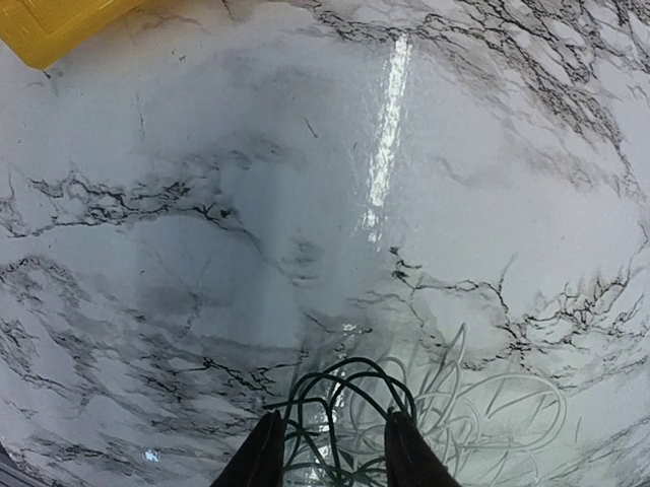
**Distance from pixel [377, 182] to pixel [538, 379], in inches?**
5.5 inches

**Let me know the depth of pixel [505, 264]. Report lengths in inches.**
5.4 inches

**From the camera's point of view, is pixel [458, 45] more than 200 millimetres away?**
no

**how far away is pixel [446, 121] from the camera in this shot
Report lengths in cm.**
12.0 centimetres

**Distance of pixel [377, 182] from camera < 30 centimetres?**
yes

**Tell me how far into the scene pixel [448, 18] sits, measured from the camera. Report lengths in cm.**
11.0 centimetres

